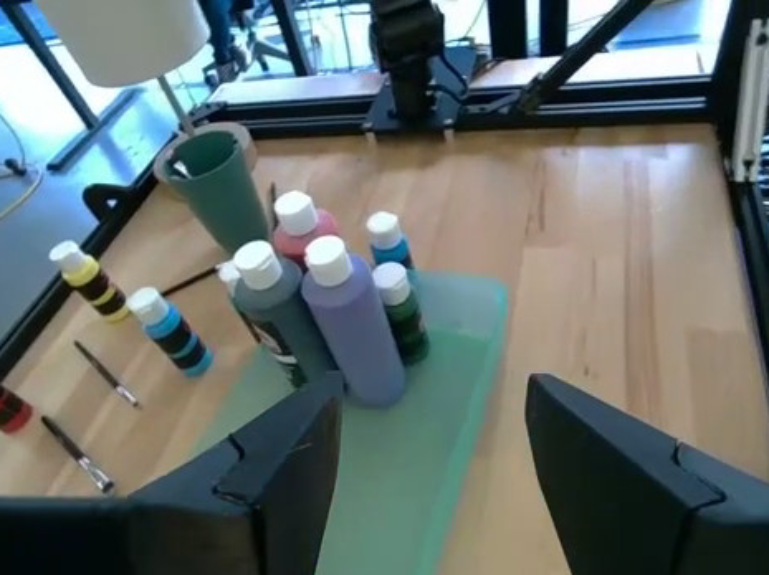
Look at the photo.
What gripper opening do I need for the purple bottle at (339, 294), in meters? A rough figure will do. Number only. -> 0.05
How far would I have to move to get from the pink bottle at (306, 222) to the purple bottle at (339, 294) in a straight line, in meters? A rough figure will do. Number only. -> 0.07
